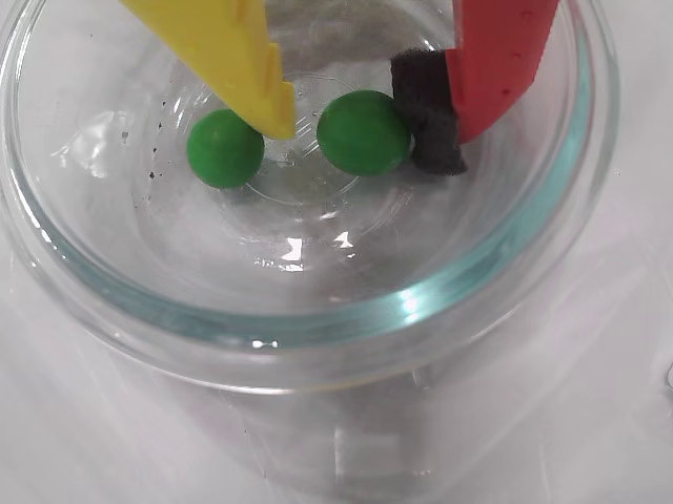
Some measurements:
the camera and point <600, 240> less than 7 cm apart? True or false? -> False
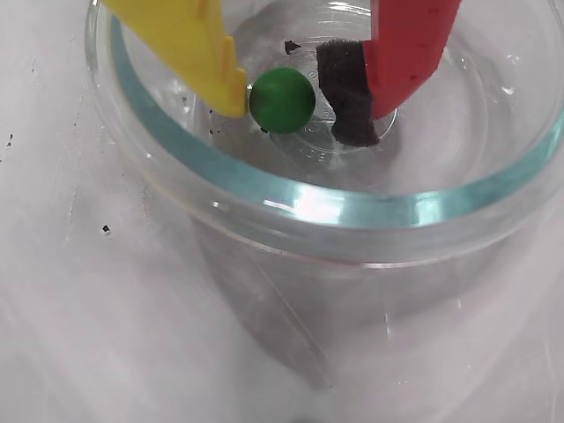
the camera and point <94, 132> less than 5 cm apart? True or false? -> False
